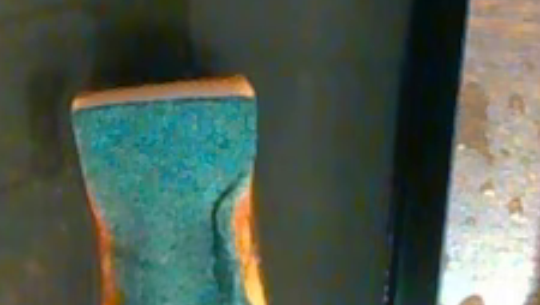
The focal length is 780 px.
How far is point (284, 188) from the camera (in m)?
0.27
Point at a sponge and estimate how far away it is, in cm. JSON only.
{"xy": [166, 133], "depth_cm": 22.3}
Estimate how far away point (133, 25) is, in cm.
25.5
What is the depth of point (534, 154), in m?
0.29
